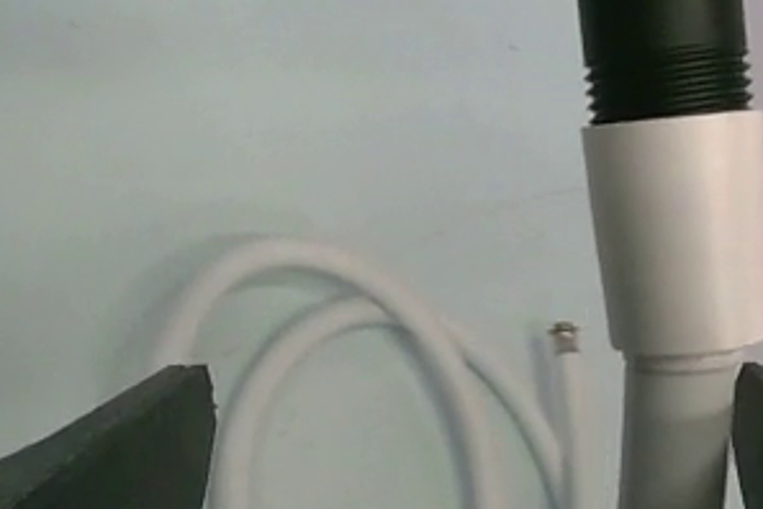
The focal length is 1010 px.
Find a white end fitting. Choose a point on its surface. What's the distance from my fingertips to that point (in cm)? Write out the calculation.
Where the fingertips would meet: pixel (468, 383), depth ≈ 14.9 cm
White end fitting: pixel (679, 183), depth ≈ 11.9 cm
Forward = object depth - fingertip depth = 11.9 - 14.9 = -3.0 cm
Right of the fingertips ≈ 2.5 cm
Down from the fingertips ≈ -2.7 cm
Total distance = √(forward² + right² + down²) = √((-3.0)² + 2.5² + (-2.7)²) = 4.7 cm
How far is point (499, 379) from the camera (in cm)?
53.0
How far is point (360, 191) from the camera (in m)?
0.510
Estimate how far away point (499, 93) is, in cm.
64.3
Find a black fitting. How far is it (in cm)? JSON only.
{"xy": [661, 3], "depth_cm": 11.6}
